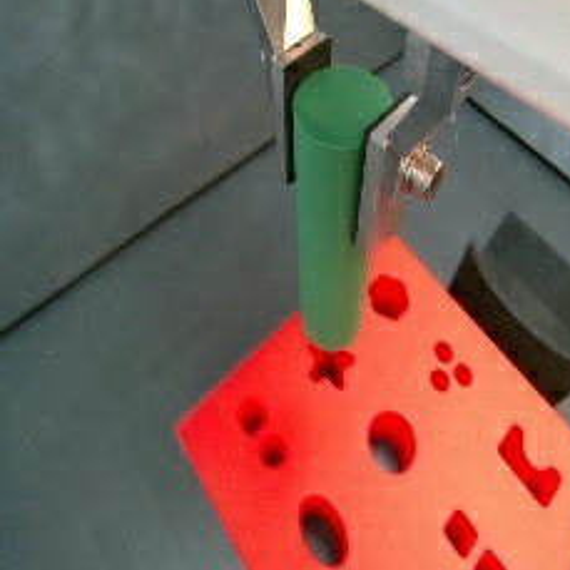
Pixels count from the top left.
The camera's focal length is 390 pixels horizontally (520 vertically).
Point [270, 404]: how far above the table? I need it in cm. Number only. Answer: 5.0
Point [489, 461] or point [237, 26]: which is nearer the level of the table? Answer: point [489, 461]
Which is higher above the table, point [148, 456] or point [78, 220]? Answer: point [78, 220]
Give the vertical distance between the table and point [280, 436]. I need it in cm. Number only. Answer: 5.0
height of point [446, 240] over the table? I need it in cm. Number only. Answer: 0.0
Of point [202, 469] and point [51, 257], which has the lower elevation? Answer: point [51, 257]
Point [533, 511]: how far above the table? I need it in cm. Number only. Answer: 5.1
